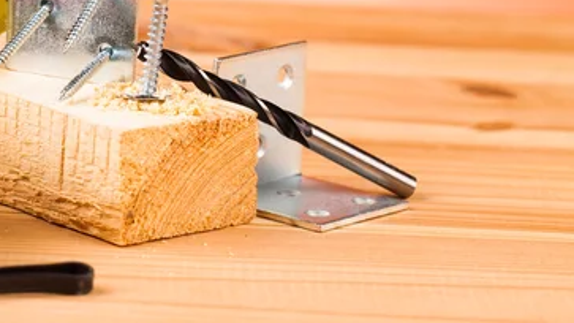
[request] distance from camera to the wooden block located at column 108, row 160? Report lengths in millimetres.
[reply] 769
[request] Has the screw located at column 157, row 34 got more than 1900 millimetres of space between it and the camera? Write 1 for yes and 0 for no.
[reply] 0
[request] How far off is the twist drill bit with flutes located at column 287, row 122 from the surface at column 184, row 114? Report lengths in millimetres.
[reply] 54
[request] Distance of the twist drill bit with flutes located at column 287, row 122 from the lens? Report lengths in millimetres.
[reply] 821
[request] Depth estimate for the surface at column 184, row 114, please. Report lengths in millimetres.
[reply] 783
